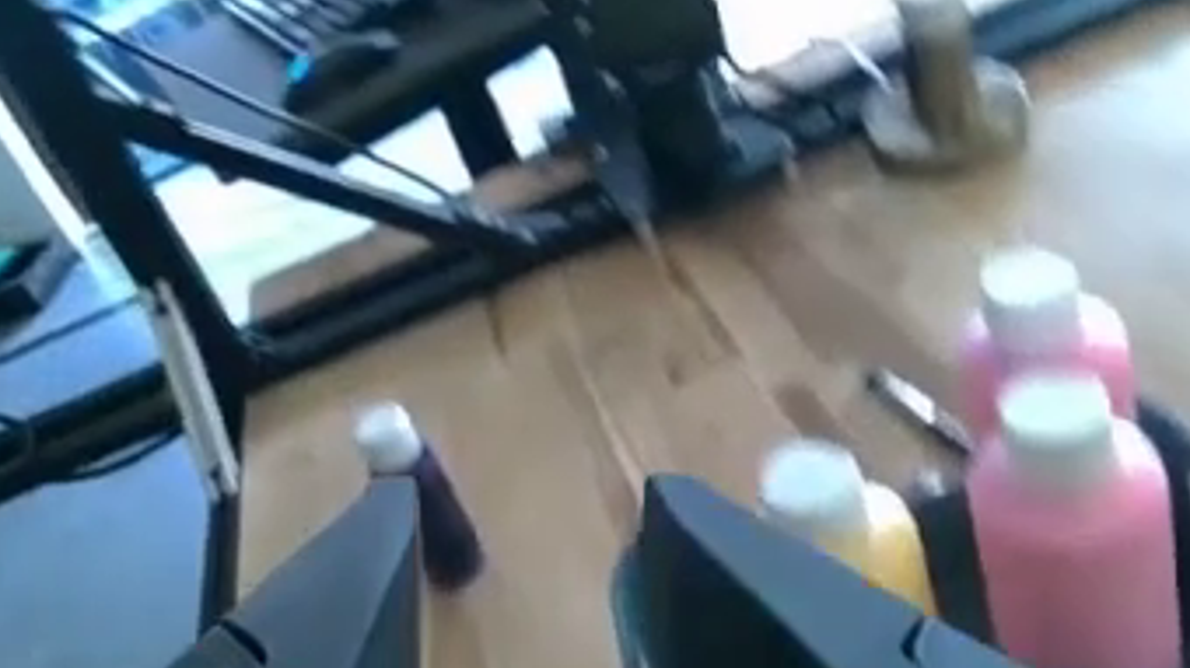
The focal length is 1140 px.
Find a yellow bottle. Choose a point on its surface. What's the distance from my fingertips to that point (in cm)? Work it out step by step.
Where the fingertips would meet: pixel (553, 515), depth ≈ 10.9 cm
Yellow bottle: pixel (827, 508), depth ≈ 30.3 cm
Forward = object depth - fingertip depth = 30.3 - 10.9 = 19.4 cm
Right of the fingertips ≈ 9.2 cm
Down from the fingertips ≈ 3.1 cm
Distance = √(forward² + right² + down²) = √(19.4² + 9.2² + 3.1²) = 21.7 cm
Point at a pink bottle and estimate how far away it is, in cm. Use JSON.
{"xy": [1069, 477], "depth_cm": 29.3}
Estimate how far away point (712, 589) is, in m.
0.085
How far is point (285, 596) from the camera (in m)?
0.078
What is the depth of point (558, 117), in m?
0.977
